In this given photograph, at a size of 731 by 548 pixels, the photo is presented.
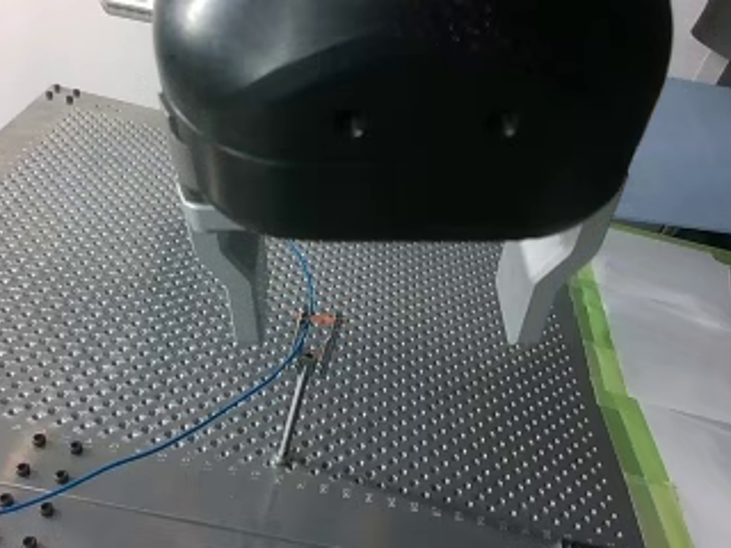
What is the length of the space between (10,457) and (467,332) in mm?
499

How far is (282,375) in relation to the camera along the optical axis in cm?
68.6

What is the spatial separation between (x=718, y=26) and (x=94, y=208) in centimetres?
142.6

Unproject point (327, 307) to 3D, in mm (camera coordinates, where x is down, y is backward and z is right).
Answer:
(38, -794, -43)

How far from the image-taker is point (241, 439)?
60.7 centimetres

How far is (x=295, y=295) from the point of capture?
0.796m

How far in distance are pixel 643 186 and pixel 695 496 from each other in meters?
0.687

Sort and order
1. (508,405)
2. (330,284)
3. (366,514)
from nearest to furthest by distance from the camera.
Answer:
(366,514) → (508,405) → (330,284)

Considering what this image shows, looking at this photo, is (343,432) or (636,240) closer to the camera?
(343,432)

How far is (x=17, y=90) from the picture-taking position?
1.558 meters

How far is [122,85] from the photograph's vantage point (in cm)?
154.4

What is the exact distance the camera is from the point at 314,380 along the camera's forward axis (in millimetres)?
691

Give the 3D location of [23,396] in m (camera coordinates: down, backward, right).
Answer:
(0.106, -0.587, -0.295)

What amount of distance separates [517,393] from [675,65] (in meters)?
1.270

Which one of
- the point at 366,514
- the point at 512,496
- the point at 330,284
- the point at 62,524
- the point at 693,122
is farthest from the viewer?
the point at 693,122

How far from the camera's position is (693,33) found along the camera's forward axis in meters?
1.651

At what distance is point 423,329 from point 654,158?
28.86 inches

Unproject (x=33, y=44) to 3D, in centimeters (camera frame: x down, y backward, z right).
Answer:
(-49.9, -150.0, -72.2)

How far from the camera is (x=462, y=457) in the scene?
0.657 m

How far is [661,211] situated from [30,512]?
3.508 feet

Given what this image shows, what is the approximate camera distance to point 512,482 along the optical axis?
648 millimetres

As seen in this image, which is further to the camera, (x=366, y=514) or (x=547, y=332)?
(x=547, y=332)

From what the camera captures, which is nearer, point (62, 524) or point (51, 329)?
point (62, 524)
